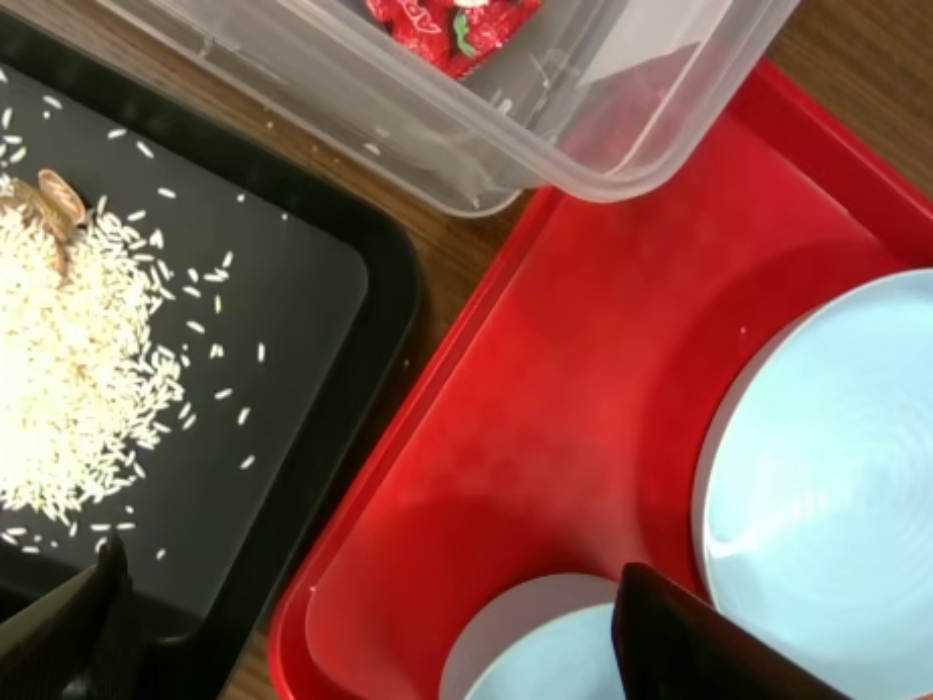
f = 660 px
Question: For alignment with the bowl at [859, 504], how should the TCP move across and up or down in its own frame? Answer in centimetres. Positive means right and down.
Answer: [21.0, 10.6]

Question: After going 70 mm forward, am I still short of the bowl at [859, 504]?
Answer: Yes

